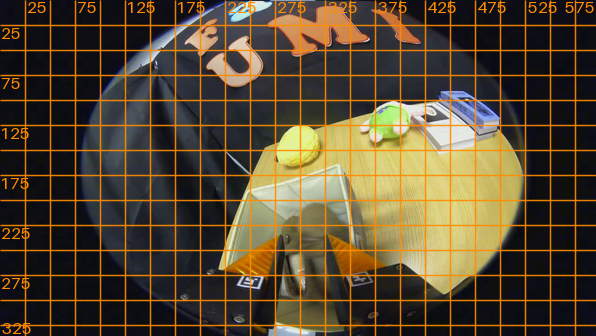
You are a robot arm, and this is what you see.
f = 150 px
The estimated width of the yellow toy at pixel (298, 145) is 147 millimetres.
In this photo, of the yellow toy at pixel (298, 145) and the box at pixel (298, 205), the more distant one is the yellow toy.
